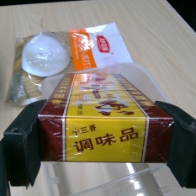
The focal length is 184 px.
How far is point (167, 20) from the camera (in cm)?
45.5
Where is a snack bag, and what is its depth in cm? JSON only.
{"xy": [59, 57], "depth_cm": 31.6}
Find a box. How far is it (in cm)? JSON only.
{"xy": [104, 125], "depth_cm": 7.3}
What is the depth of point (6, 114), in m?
0.28
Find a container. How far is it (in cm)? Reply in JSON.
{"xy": [114, 186], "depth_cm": 23.1}
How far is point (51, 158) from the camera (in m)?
0.08
